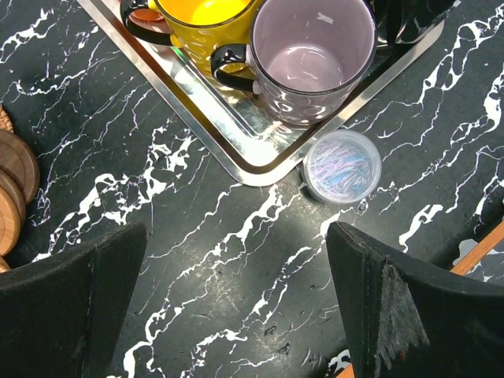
compared to the smooth dark wooden coaster located at 18,161, the purple cup is more to the right in this shot.
The correct sideways move for the gripper to avoid the rectangular steel tray located at 257,149 is to the left.
Looking at the image, the purple cup is positioned relative to the rectangular steel tray located at 257,149 in this vertical direction: up.
